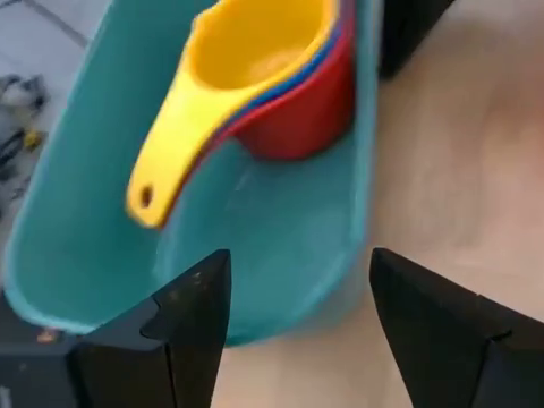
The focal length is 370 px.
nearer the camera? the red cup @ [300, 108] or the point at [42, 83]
red cup @ [300, 108]
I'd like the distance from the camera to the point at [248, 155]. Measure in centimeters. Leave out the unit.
21.8
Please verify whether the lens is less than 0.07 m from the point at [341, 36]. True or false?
false
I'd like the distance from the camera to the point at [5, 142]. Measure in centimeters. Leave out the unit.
212.8
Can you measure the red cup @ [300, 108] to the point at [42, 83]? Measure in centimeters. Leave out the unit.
273.8
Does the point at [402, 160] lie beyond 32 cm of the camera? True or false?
false
